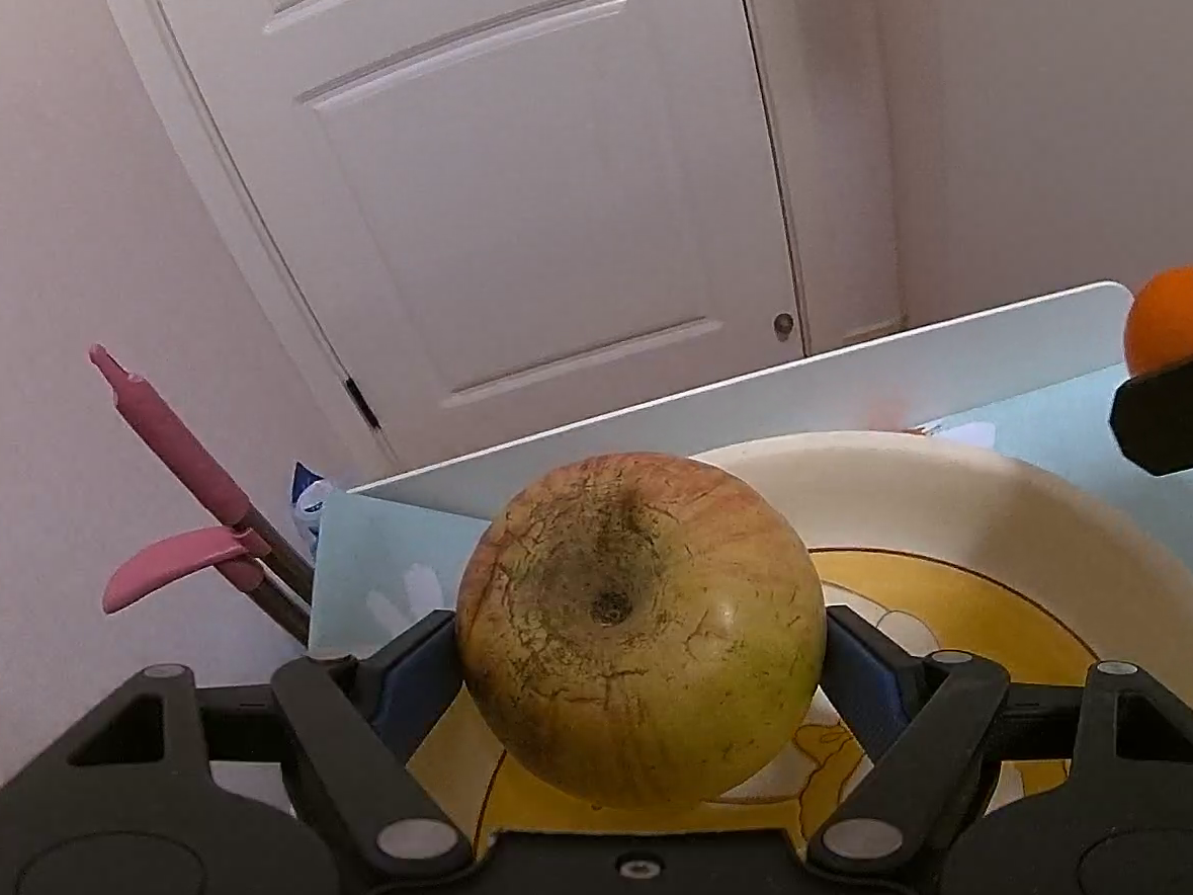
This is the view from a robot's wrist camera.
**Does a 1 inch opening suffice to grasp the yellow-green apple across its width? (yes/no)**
no

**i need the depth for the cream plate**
6.1 inches

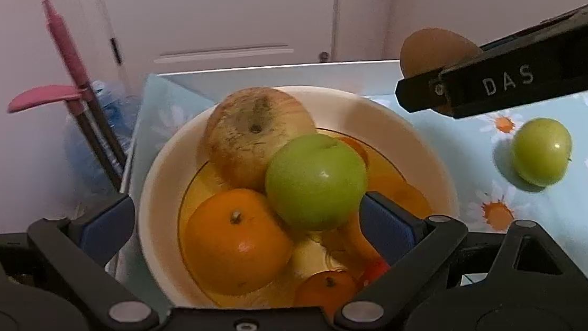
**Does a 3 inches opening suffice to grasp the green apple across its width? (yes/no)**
yes

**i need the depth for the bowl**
9.8 inches

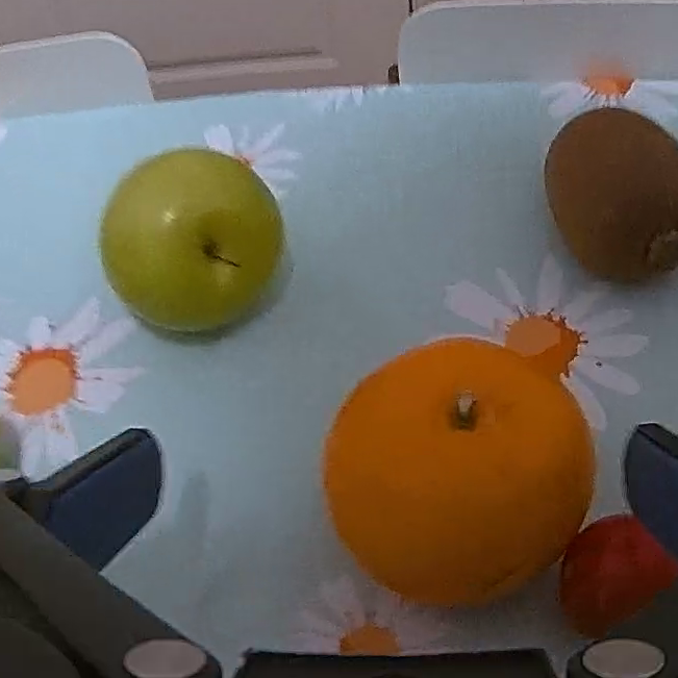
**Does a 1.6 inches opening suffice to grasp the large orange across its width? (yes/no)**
no

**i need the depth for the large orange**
5.9 inches

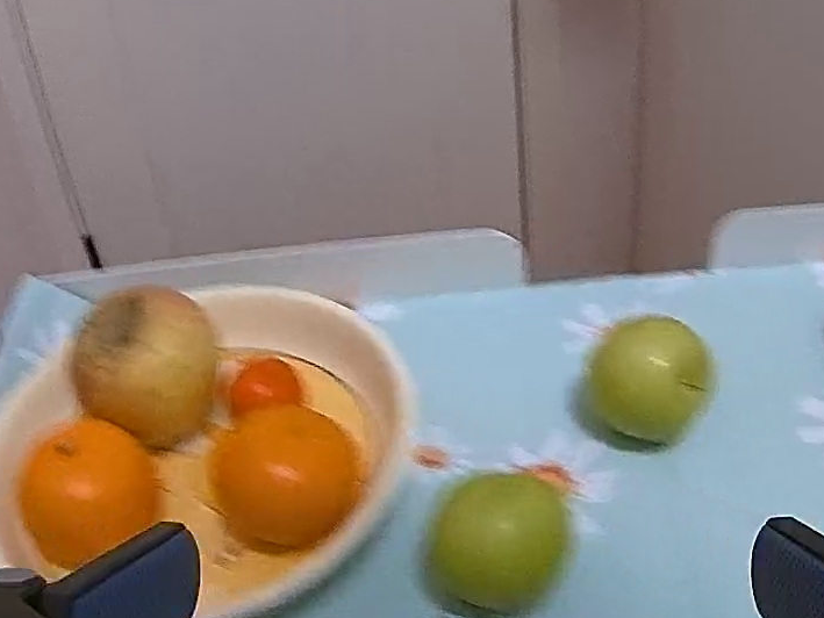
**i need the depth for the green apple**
11.4 inches

